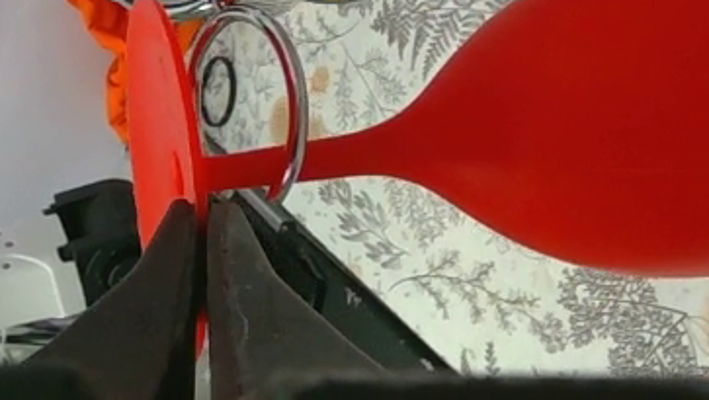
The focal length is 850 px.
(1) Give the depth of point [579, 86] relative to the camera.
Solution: 0.138 metres
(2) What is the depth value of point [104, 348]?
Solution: 0.079 metres
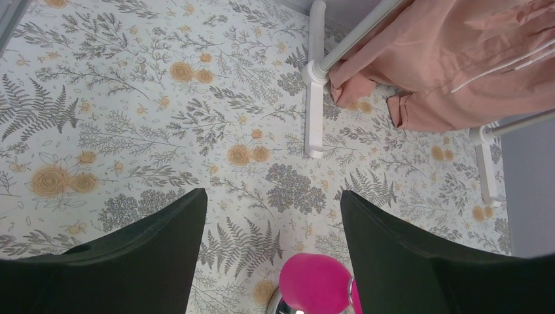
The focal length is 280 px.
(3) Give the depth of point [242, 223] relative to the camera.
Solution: 0.480 metres
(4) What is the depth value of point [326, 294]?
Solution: 0.329 metres
